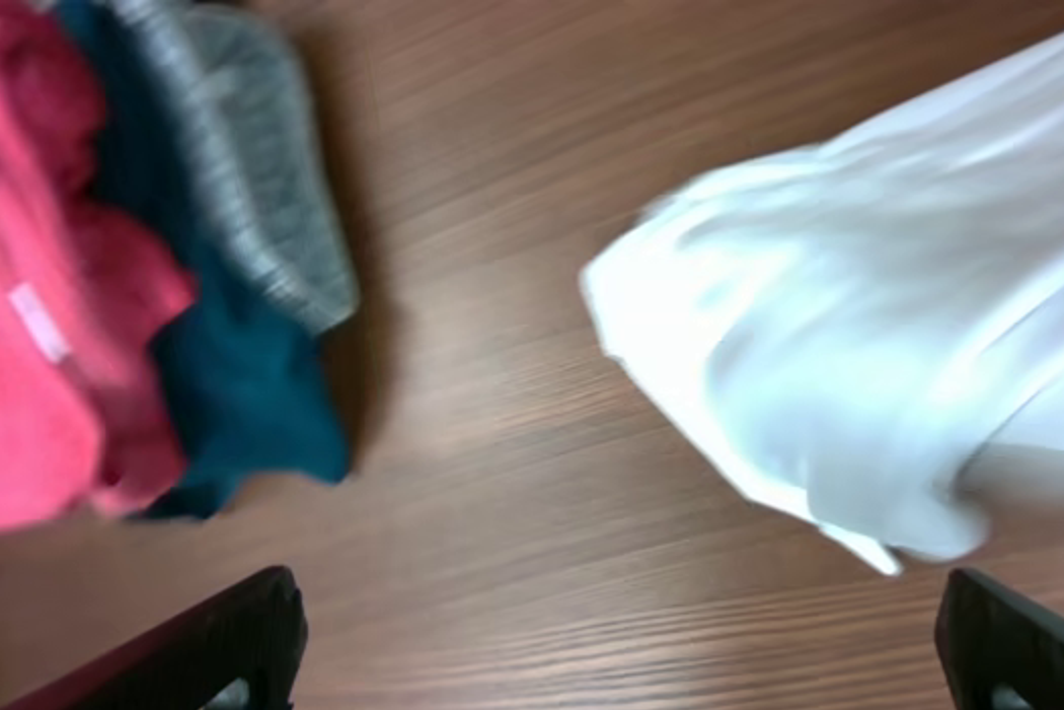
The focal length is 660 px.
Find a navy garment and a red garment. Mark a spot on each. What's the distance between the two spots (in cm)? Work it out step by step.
Navy garment: pixel (248, 398), depth ~ 34.1 cm
Red garment: pixel (82, 282), depth ~ 28.1 cm
Gap in the image plane ~ 6.5 cm
Depth gap = 34.1 - 28.1 = 6.0 cm
Total distance = sqrt(gap in the image plane**2 + depth gap**2) = sqrt(6.5**2 + 6.0**2) = 8.8 cm
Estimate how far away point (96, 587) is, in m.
0.46
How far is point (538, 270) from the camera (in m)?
0.38
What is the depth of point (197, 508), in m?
0.41
